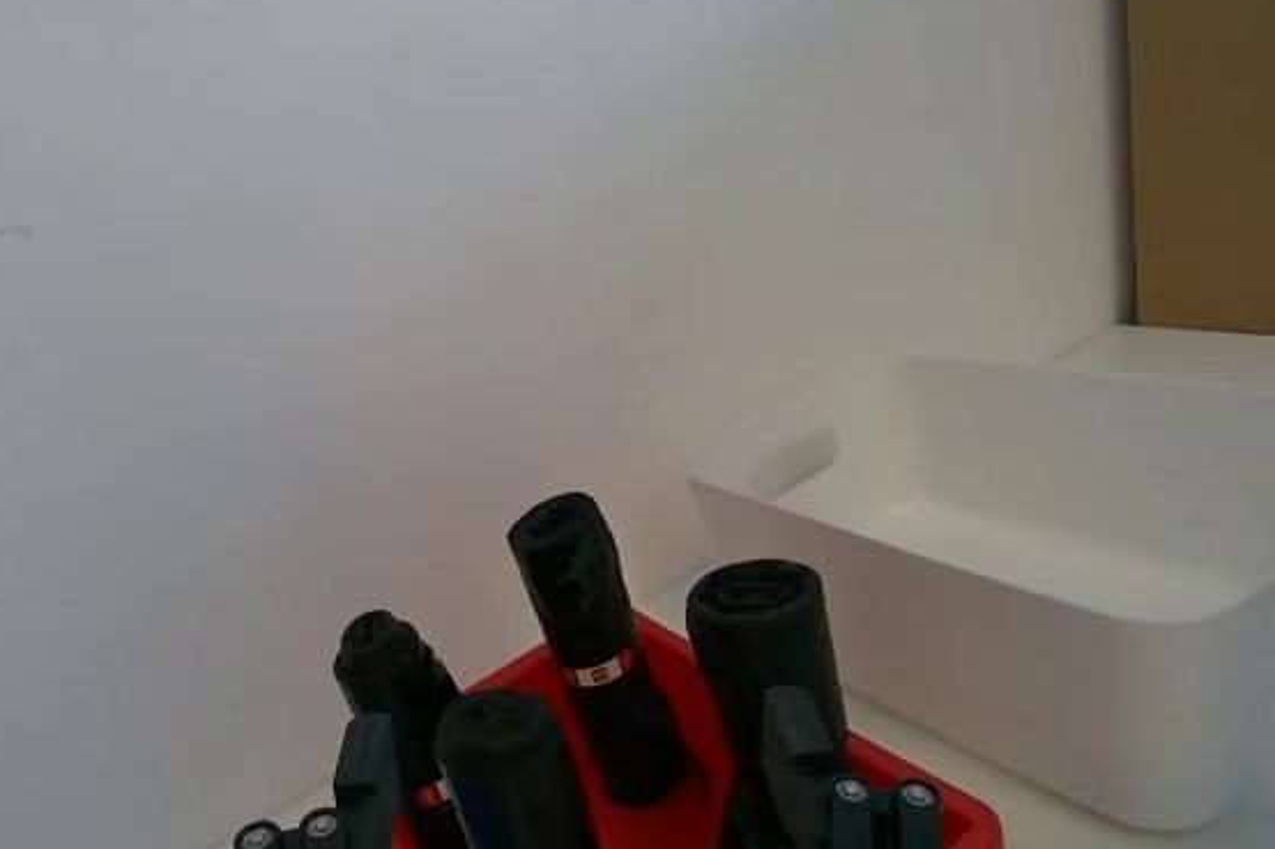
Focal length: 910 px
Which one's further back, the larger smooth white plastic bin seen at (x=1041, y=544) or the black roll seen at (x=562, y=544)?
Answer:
the larger smooth white plastic bin
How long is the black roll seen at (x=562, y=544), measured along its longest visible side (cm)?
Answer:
15.8 centimetres
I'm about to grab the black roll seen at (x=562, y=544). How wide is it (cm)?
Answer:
3.8 centimetres
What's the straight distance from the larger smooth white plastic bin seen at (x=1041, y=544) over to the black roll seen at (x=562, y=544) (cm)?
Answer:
33.6 centimetres
